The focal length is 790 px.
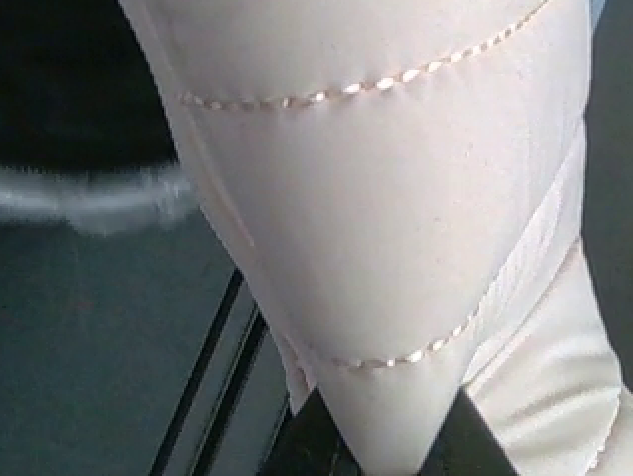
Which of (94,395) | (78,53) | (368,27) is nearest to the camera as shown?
(368,27)

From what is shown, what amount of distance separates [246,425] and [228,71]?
29.2 cm

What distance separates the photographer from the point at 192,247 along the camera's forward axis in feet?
1.090

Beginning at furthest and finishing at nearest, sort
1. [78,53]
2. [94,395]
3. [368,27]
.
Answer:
[94,395] → [78,53] → [368,27]

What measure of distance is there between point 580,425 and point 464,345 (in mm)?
49

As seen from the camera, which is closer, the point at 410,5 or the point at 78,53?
the point at 410,5

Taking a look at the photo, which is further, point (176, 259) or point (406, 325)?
point (176, 259)

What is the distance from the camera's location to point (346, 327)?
7.5cm

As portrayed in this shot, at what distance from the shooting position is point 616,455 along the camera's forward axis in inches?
4.81

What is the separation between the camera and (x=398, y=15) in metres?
0.065

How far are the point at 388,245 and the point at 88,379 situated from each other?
0.273 m

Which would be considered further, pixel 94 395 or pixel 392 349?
pixel 94 395

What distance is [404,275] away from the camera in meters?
0.073

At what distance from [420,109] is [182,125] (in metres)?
0.023

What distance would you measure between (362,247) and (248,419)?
0.284m

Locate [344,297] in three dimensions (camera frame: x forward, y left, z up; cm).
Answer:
(7.4, -0.3, -0.5)

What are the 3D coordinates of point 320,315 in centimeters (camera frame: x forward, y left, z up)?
(7.5, 0.0, -0.7)

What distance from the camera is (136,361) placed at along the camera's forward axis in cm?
32.8

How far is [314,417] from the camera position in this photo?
3.16 inches

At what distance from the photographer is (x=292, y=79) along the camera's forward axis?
0.067 meters

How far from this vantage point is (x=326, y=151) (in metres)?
0.068

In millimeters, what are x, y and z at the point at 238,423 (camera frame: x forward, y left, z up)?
(343, 32, -76)

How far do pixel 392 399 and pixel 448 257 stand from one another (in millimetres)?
14
